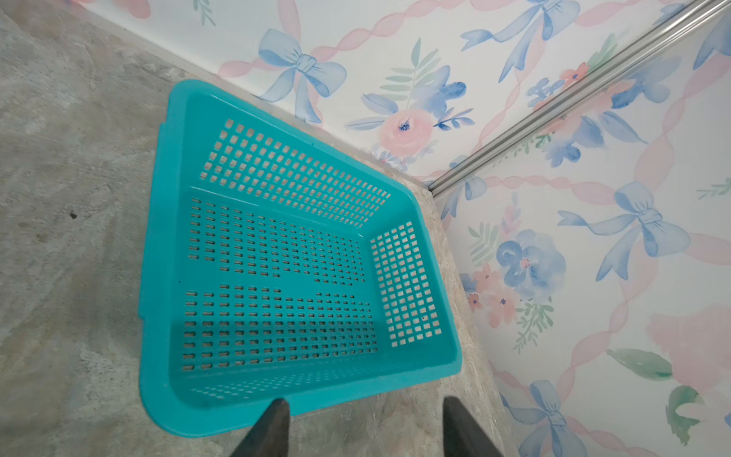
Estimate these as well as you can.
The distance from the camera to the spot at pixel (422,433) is 424 millimeters.
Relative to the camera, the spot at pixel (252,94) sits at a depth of 495 millimeters.
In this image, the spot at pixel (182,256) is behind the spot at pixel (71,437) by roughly 97 millimeters.
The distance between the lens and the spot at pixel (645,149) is 575 millimeters.
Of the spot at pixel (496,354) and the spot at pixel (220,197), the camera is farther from the spot at pixel (496,354).
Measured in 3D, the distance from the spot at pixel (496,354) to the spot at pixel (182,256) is 684 millimeters.
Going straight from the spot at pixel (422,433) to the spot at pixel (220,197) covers 404 millimeters.
